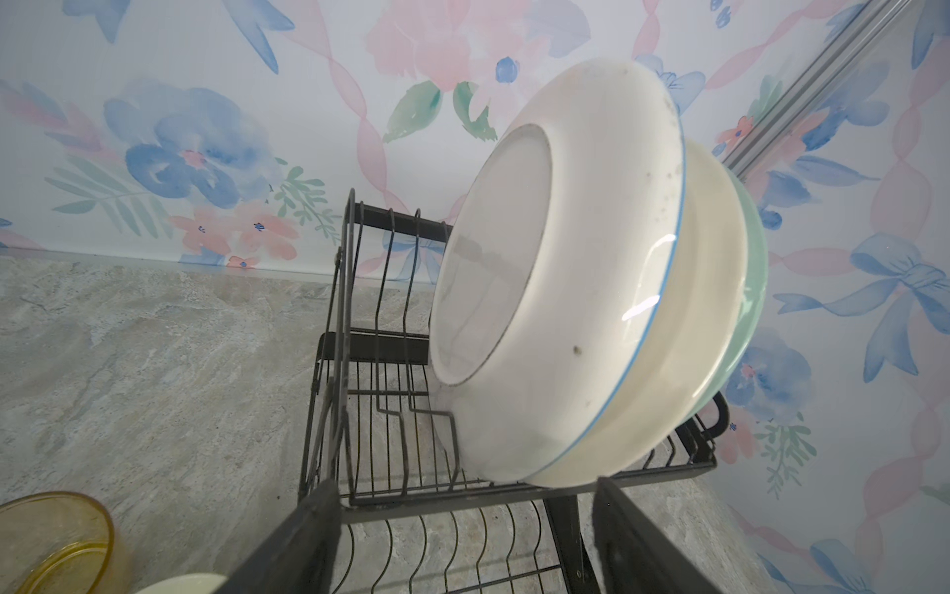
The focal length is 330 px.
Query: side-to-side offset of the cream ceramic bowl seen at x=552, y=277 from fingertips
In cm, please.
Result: My estimate is 3.3 centimetres right.
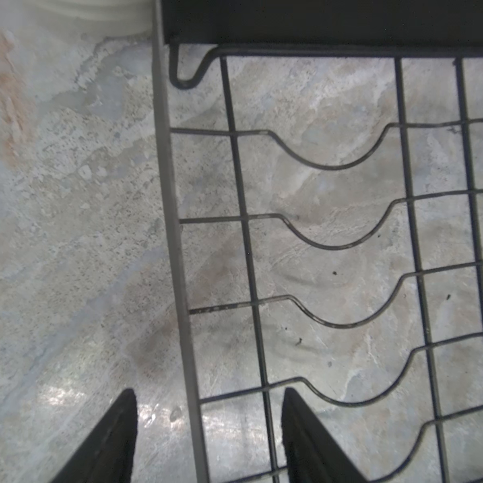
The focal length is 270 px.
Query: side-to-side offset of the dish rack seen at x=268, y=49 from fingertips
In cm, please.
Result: My estimate is 3.4 centimetres right.
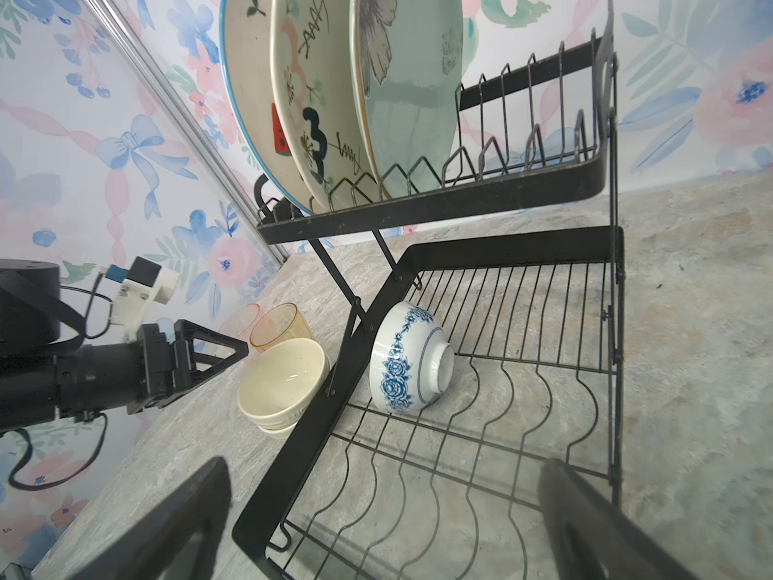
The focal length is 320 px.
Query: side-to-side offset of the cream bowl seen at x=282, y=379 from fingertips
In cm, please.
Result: My estimate is 13.9 centimetres left.
